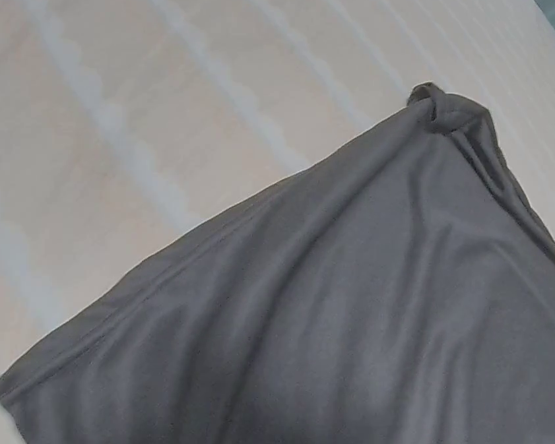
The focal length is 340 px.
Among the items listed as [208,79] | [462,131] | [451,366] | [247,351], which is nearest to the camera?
[247,351]

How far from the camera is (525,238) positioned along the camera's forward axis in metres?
0.28

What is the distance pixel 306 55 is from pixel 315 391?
23.6 cm

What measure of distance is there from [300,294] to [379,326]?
0.05 metres

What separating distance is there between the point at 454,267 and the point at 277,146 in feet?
0.49

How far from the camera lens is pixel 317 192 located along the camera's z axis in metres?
0.20

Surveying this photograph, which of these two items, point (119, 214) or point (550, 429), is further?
point (550, 429)

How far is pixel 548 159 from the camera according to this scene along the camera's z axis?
15.14 inches

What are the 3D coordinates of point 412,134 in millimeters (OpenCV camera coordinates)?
(103, -73, 260)

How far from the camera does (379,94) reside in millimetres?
276

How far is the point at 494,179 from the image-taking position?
0.926 feet

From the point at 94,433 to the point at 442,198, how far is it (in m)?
0.27

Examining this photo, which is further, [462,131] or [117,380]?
[462,131]

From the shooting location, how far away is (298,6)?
283 mm

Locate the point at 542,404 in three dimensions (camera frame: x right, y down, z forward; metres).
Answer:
(0.225, 0.157, 0.208)

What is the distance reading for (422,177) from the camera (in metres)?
0.25

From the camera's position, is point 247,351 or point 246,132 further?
point 246,132

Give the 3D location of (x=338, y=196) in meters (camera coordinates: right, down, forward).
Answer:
(0.036, -0.016, 0.208)

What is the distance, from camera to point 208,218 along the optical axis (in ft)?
0.61

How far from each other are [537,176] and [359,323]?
1.117ft

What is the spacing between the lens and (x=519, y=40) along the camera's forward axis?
1.780 ft

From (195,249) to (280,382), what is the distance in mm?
76

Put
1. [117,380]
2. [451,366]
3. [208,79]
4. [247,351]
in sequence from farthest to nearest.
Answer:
1. [208,79]
2. [451,366]
3. [247,351]
4. [117,380]
